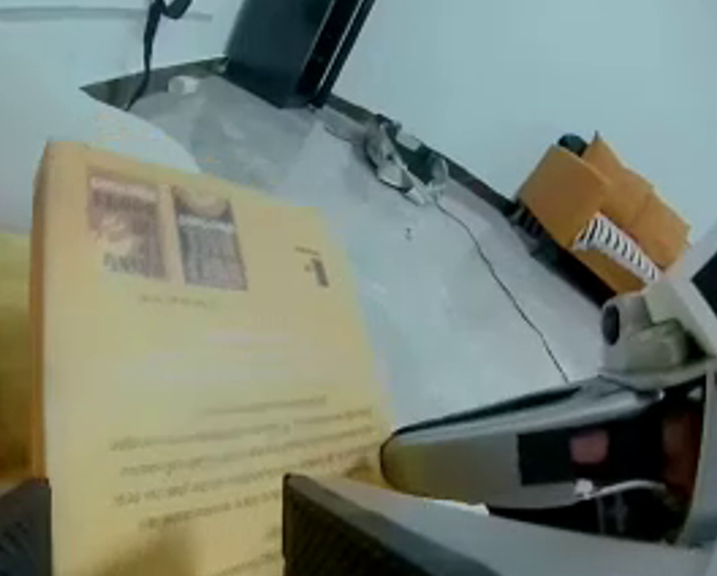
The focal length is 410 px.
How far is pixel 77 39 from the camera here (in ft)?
2.007

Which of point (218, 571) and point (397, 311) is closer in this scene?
point (218, 571)

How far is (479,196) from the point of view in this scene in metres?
2.733

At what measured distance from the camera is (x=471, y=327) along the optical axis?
122.2 cm

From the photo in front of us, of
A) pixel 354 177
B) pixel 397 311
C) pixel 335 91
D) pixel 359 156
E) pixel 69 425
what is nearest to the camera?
pixel 69 425

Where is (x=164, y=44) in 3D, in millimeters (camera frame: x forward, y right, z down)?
(1027, -519, -749)

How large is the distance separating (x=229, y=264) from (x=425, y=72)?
251.1cm

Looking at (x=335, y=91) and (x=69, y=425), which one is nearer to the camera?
(x=69, y=425)

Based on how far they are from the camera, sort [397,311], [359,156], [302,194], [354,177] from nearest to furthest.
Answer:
[397,311] < [302,194] < [354,177] < [359,156]

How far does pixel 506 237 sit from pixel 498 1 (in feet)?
4.120

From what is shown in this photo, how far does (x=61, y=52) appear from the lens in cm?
58.1

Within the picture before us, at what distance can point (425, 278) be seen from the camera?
1.268 metres

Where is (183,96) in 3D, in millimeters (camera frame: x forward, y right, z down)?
(1294, -574, -701)

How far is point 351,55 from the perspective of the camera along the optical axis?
2269 millimetres

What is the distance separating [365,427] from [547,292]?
2.036 meters

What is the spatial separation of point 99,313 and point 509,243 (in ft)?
7.552

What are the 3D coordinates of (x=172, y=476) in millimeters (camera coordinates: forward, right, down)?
(117, -55, 63)

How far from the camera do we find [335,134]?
193.1 centimetres

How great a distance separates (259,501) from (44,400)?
0.279 feet

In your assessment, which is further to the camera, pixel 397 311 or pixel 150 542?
pixel 397 311

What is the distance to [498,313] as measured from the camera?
1.435 m

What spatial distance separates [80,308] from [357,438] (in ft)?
0.437

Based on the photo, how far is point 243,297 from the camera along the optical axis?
0.550 feet
